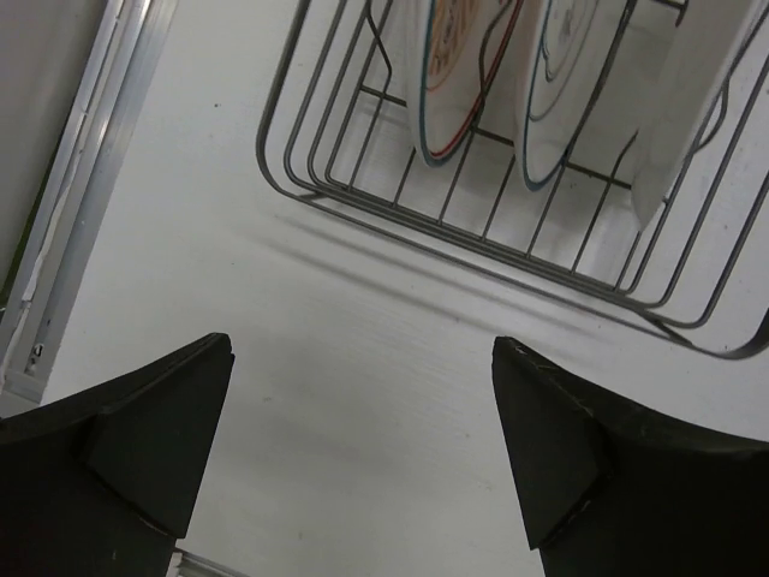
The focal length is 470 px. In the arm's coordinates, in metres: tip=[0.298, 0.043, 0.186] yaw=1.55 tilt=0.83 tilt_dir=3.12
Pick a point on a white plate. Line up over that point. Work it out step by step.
White plate: pixel (714, 29)
Going straight down, the gripper lands at: (369, 302)
Error right in the image ≈ 0.120 m
Error up in the image ≈ 0.105 m
Image right, in the arm's axes = (cos(yaw), sin(yaw)) = (cos(1.55), sin(1.55)) = (0.021, 1.000)
Image up, in the arm's axes = (-sin(yaw), cos(yaw)) = (-1.000, 0.021)
Move = error right × image right + error up × image up = 0.120 × (0.021, 1.000) + 0.105 × (-1.000, 0.021) = (-0.102, 0.122) m
Goal = tip + move = (0.298, 0.043) + (-0.102, 0.122) = (0.196, 0.165) m
Length of the move = √((-0.102)² + 0.122²) = 0.159 m
Lined up before the move (within 0.02 m)? 0.159 ≥ 0.02, so no
